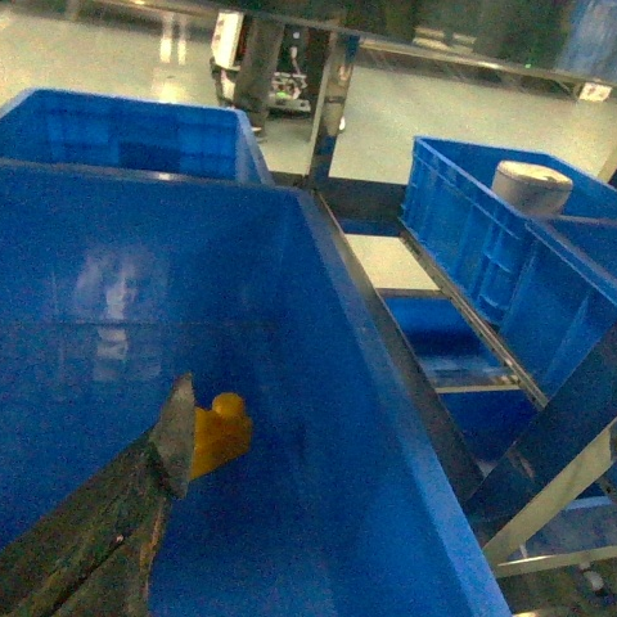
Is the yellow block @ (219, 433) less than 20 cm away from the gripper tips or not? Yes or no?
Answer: No.
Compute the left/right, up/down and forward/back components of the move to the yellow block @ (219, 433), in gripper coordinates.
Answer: Left by 11.7 cm / down by 22.5 cm / forward by 24.2 cm.
